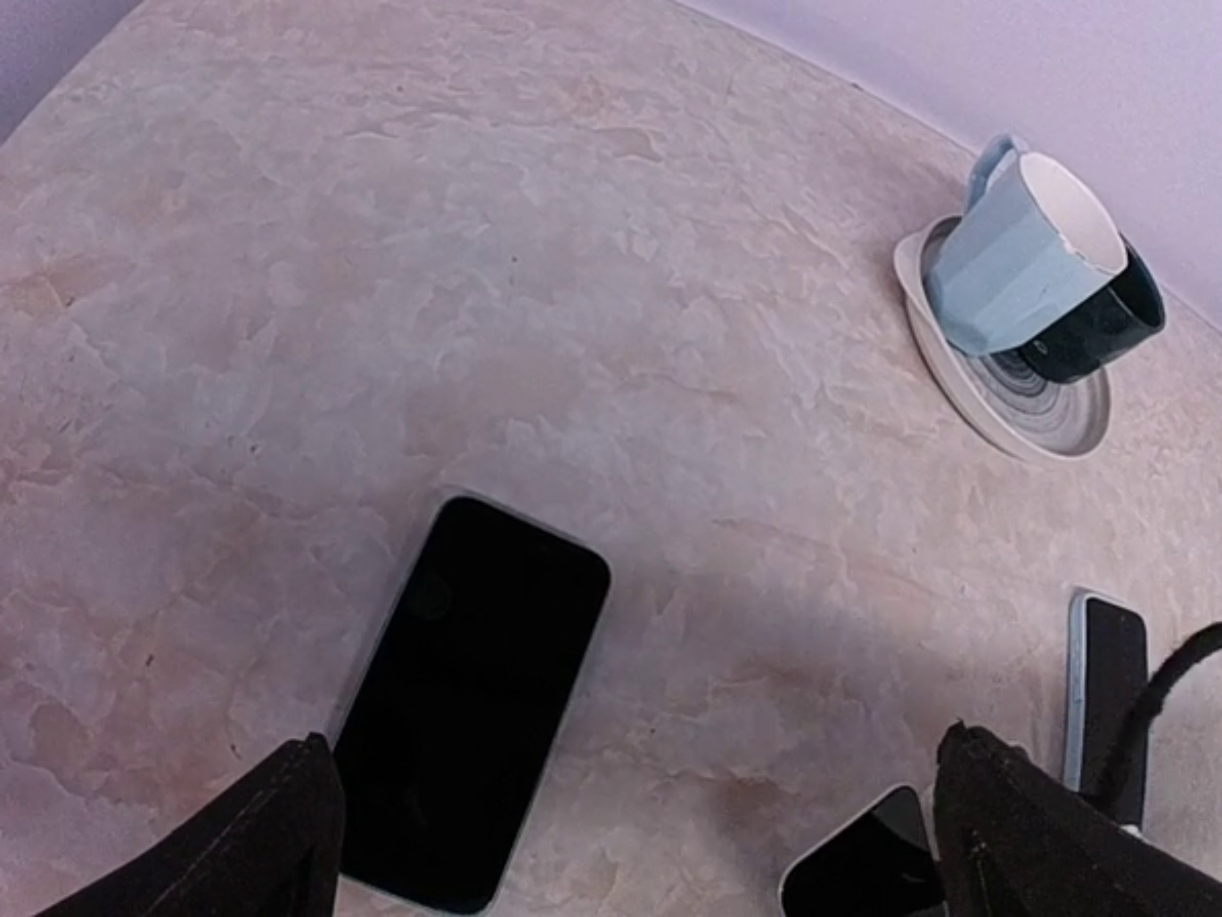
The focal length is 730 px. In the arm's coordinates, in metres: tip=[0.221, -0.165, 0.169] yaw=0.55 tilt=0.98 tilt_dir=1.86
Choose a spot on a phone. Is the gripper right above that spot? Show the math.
Phone: pixel (452, 723)
Going straight down, the gripper lands at: (469, 772)
Gap right in the image ≈ -0.006 m
Gap up in the image ≈ 0.017 m
Image right, in the arm's axes = (cos(yaw), sin(yaw)) = (cos(0.55), sin(0.55)) = (0.853, 0.523)
Image up, in the arm's axes = (-sin(yaw), cos(yaw)) = (-0.523, 0.853)
Move = gap right * image right + gap up * image up = -0.006 * (0.853, 0.523) + 0.017 * (-0.523, 0.853) = (-0.014, 0.011) m
Target = tip + move = (0.221, -0.165) + (-0.014, 0.011) = (0.207, -0.154) m
Length of the move = sqrt((-0.014)^2 + 0.011^2) = 0.018 m
Lined up (within 0.02 m)? 0.018 < 0.02, so yes
